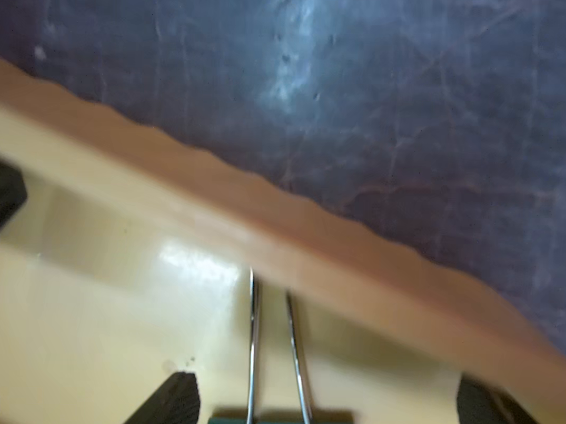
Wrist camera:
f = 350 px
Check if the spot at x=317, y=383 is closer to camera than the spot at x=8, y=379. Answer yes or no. yes
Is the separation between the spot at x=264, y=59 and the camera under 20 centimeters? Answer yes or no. yes
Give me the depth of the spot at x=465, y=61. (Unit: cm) 9.2
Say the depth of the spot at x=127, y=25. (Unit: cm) 10.9
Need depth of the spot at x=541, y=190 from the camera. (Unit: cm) 9.6
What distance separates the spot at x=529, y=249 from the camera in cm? 10.1
